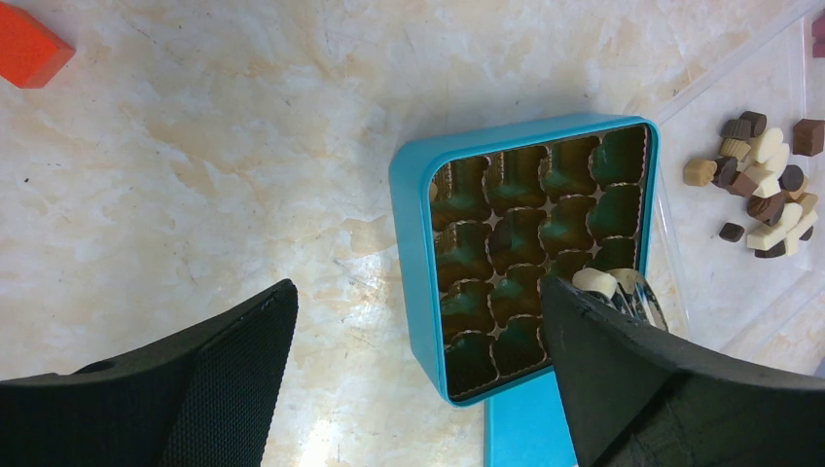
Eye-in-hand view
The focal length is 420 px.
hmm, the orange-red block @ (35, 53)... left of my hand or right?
left
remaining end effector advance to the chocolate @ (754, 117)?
around 25.5 cm
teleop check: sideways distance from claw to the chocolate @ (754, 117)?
right: 31.5 cm
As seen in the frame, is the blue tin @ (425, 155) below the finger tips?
no
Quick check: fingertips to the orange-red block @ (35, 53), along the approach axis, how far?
around 10.3 cm
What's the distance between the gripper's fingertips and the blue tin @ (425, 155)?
around 11.8 cm
